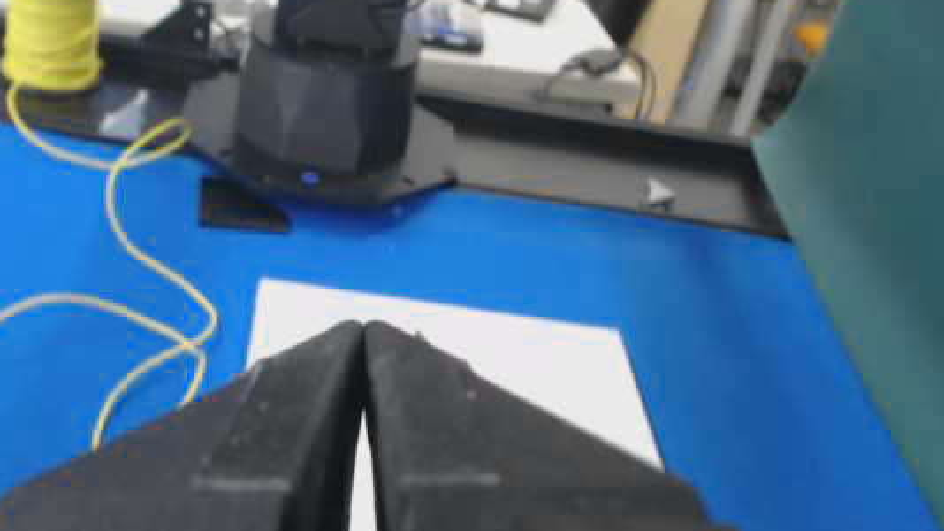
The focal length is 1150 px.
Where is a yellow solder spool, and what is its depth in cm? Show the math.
Location: (55, 22)
Endpoints: (4, 23), (98, 23)
Size in the image = 98 - 4 = 94 px
Actual size ~ 6.3 cm
Depth = focal length * actual size / size in the image = 1150 * 6.3 / 94 = 77.1 cm
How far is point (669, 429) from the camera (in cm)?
57.8
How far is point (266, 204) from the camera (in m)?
0.70
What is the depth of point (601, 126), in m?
0.86
